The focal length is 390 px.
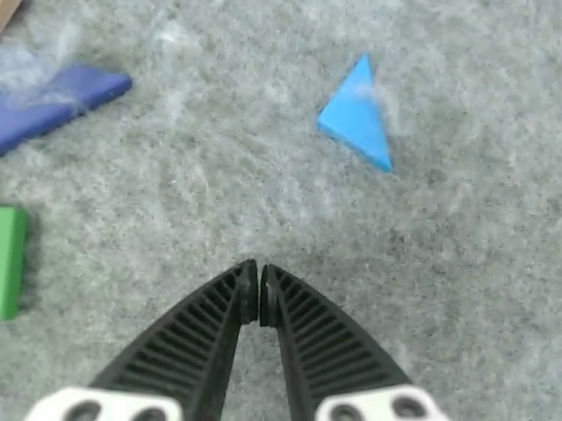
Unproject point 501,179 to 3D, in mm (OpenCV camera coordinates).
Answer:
(93, -14, 173)

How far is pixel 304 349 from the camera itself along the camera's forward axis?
95 mm

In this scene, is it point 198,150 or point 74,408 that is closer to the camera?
point 74,408

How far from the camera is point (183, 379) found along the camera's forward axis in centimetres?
8.4

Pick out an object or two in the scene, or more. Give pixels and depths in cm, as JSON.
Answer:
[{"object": "light blue triangle", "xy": [356, 115], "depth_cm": 16.0}]

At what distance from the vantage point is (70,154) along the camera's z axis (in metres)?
0.14

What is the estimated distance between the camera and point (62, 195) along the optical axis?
0.14 m

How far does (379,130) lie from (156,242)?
9.7 cm

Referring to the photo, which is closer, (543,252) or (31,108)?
(31,108)

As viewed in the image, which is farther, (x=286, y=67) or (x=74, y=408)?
(x=286, y=67)

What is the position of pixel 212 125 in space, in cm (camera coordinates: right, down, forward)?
(-3.0, -3.3, 15.5)

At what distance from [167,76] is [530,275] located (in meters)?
0.17

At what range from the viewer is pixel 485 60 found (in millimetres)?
180

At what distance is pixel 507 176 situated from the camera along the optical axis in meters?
0.17

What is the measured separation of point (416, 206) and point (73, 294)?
0.440ft

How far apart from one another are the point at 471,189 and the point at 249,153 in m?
0.10

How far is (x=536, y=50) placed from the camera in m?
0.18

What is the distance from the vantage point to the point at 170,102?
153mm
